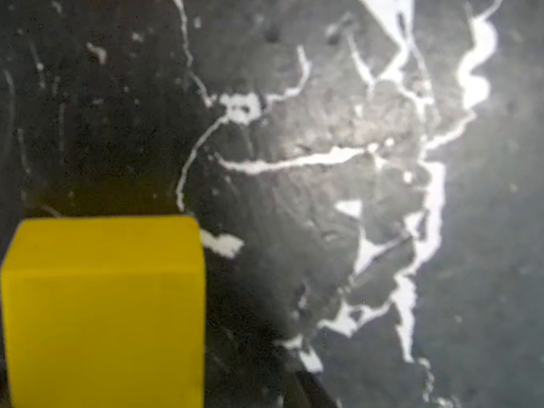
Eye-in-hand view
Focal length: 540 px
[request] Find the distance between pixel <285, 60> and the camera. Answer in inches. Format: JSON
[reply] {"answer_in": 3.3}
[request] Which of the two, pixel <130, 368> or pixel <521, 258>, is further from the camera? Format: JSON
[reply] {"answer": "pixel <521, 258>"}
[request] Pixel <116, 323> and pixel <537, 135>: which is further from the camera? Format: JSON
[reply] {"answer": "pixel <537, 135>"}
[request] How far does pixel <452, 131> lie from the point of view of this shot in inches? Format: JSON
[reply] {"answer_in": 3.8}
[request] Compute the depth of pixel <244, 179> in camera coordinates. Answer in inches. Format: JSON
[reply] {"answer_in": 3.6}
